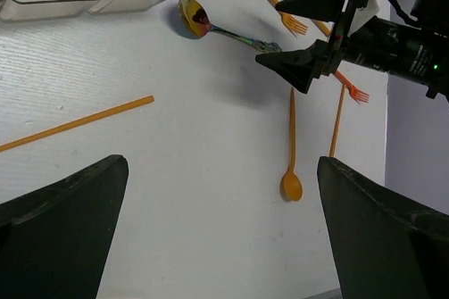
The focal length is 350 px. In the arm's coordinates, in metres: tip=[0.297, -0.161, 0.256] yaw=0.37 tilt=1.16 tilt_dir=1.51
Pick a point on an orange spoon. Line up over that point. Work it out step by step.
Orange spoon: pixel (292, 139)
Where the gripper would land: (47, 160)
Gap right in the image ~ 0.347 m
Gap up in the image ~ 0.033 m
Image right, in the arm's axes = (cos(yaw), sin(yaw)) = (cos(0.37), sin(0.37)) = (0.932, 0.362)
Image up, in the arm's axes = (-sin(yaw), cos(yaw)) = (-0.362, 0.932)
Move = gap right * image right + gap up * image up = 0.347 * (0.932, 0.362) + 0.033 * (-0.362, 0.932) = (0.311, 0.156) m
Goal = tip + move = (0.297, -0.161) + (0.311, 0.156) = (0.608, -0.005) m
Distance to move = sqrt(0.311**2 + 0.156**2) = 0.348 m
Lined up before the move (within 0.02 m)? 0.348 >= 0.02, so no
